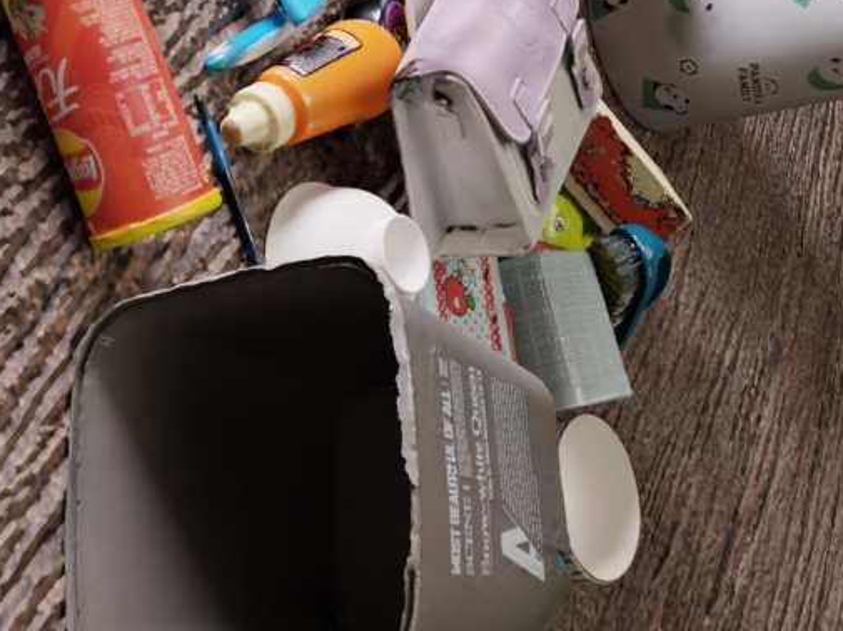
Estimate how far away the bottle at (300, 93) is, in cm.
95.8
